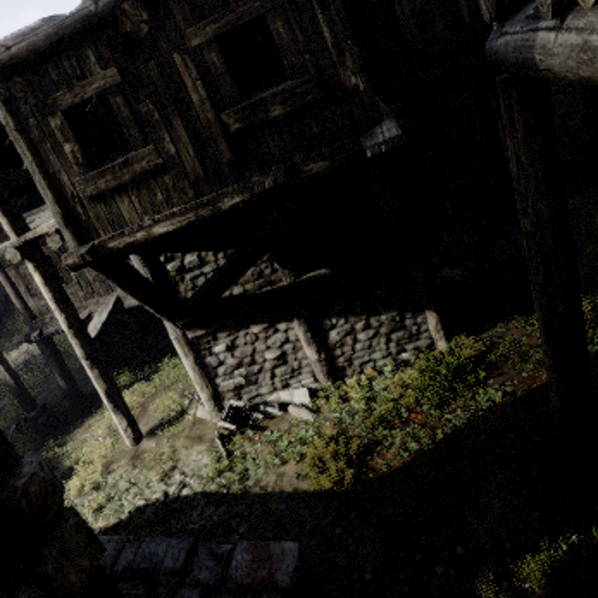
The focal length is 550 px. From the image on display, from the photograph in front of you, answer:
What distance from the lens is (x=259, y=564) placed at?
6.66m

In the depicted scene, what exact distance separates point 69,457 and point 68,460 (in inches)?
3.4

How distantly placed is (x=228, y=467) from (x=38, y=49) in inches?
303

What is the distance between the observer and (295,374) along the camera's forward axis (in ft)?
38.4

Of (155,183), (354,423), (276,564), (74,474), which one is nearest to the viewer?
(276,564)

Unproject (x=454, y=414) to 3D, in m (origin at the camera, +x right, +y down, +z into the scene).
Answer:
(2.46, 1.85, 9.44)

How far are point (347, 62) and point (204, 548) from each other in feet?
21.2

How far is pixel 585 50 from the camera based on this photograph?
125 inches

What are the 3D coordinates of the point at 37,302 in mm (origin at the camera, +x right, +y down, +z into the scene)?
(-6869, 100, 13740)

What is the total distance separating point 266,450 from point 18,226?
6.46m

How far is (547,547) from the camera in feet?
21.8

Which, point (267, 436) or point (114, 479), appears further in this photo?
point (114, 479)

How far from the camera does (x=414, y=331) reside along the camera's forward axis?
36.9 feet

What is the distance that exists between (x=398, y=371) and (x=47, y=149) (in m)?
7.63

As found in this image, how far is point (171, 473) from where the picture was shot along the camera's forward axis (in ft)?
36.4

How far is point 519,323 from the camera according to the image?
36.7 feet

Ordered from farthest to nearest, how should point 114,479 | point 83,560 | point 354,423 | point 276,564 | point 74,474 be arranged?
1. point 74,474
2. point 114,479
3. point 354,423
4. point 276,564
5. point 83,560

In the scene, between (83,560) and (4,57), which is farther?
(4,57)

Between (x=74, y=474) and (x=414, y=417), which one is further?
(x=74, y=474)

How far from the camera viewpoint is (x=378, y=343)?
37.3 feet

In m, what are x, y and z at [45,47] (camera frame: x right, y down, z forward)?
(-3.34, -3.31, 6.75)

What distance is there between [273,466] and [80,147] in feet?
20.5

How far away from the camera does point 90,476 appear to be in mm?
11935
